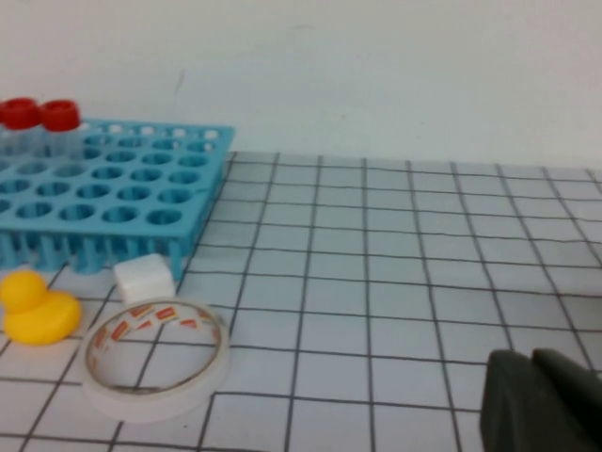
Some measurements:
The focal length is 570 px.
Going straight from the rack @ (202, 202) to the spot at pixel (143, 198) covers 5 cm.
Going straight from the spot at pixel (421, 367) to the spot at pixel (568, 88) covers 37 cm.
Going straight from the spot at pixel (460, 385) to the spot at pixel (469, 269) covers 13 cm.
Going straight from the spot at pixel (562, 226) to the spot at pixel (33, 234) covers 45 cm.
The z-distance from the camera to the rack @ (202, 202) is 44 cm.
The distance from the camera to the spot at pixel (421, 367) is 37 cm.
